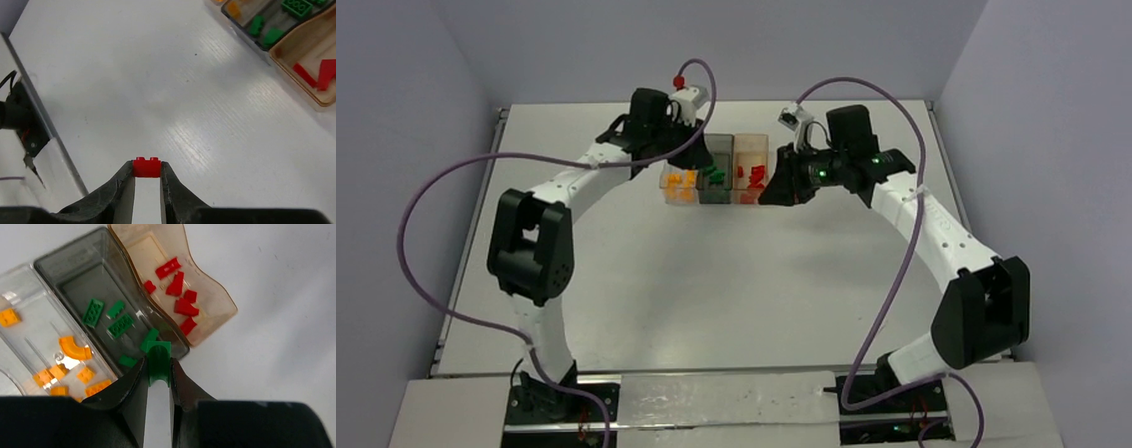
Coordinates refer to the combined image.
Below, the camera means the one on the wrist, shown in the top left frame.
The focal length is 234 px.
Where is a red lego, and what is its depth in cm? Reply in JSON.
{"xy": [146, 167], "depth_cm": 13.6}
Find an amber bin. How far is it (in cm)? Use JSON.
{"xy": [301, 60], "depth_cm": 28.1}
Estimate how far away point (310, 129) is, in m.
0.28
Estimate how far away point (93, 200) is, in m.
0.09
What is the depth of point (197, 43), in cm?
35.4
